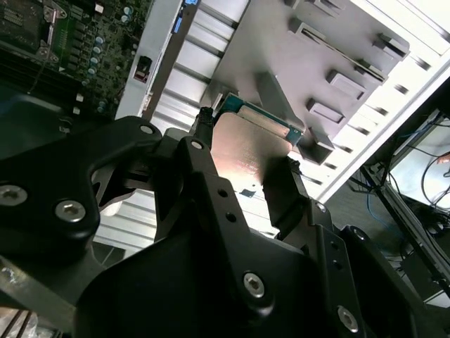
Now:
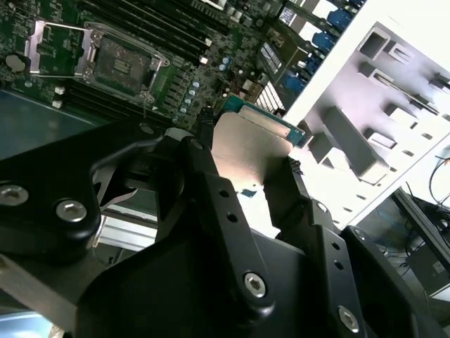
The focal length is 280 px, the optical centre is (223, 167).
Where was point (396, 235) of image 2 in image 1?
[390, 238]
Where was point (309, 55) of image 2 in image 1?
out of view
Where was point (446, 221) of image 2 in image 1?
[442, 223]
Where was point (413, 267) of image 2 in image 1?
[408, 271]
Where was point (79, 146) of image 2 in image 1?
on the gripper
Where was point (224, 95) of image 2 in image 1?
[132, 52]
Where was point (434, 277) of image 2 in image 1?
[429, 282]
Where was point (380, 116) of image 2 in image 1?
[322, 84]
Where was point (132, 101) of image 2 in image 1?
[34, 59]
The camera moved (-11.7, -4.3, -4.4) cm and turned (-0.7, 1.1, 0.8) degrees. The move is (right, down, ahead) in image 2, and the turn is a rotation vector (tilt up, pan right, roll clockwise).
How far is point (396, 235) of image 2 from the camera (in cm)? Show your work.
Same point in image 1: (390, 238)
Lens distortion: small
With the camera's turn undone = (390, 238) rotated by (0.7, -1.1, -0.8) degrees = (383, 231)
Shift in x = 383 - 396 = -13 px
Pixels from centre = 383 - 223 = 160 px
Depth = (focal length × move right - pixels from centre × move ahead) / shift = (280 × (-11.7) - 160 × (-4.4)) / (-13) = (-3276 - (-704)) / (-13) = -2572 / (-13) = 197.8 cm
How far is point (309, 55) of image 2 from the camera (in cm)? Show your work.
Same point in image 1: out of view, so can't triangulate
Depth by eye ≈ 24.8 cm
